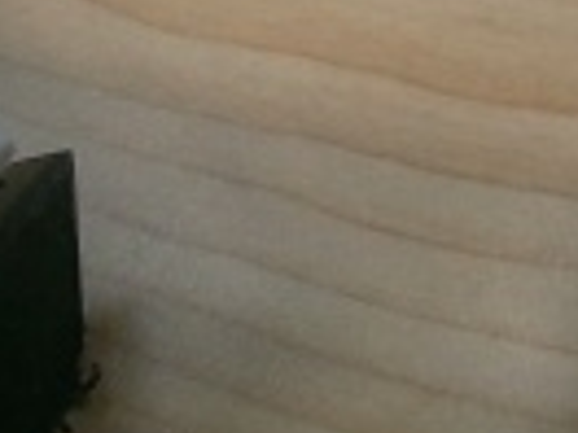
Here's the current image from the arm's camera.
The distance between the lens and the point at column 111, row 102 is 14.2 cm.
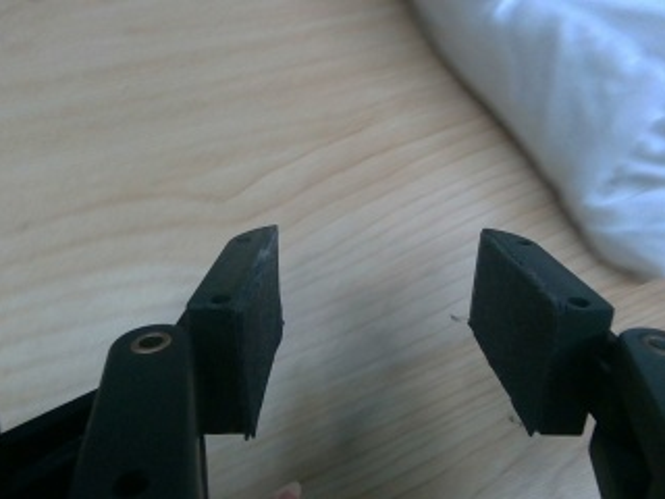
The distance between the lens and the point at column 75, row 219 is 15.4 cm.
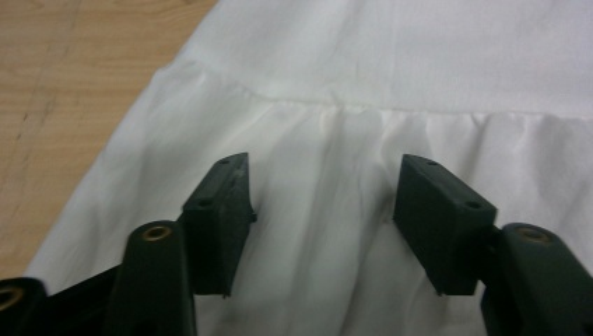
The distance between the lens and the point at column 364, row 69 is 14.2 cm.
